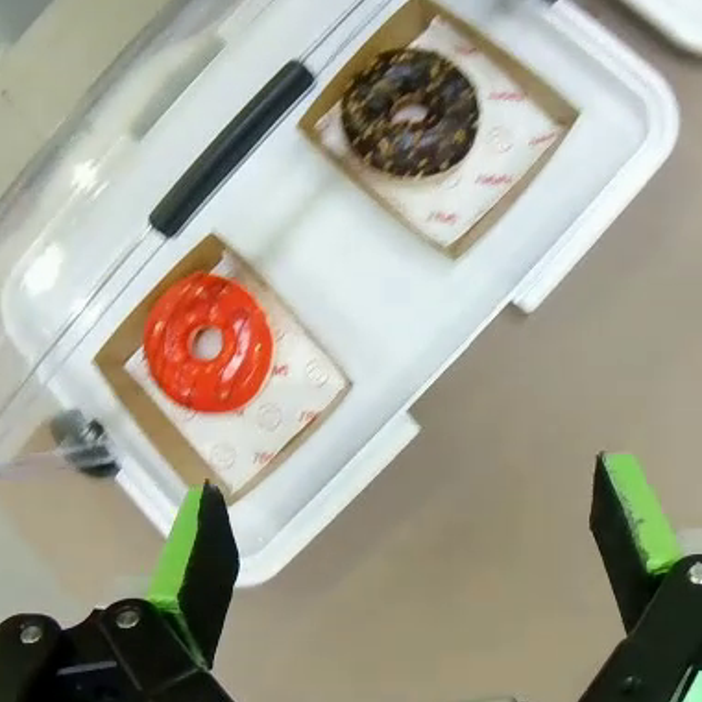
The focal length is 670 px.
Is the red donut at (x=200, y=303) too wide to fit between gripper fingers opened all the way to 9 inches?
No.

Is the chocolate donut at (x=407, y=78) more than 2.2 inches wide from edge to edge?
Yes.

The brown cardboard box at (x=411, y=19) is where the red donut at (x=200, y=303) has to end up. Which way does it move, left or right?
Right.

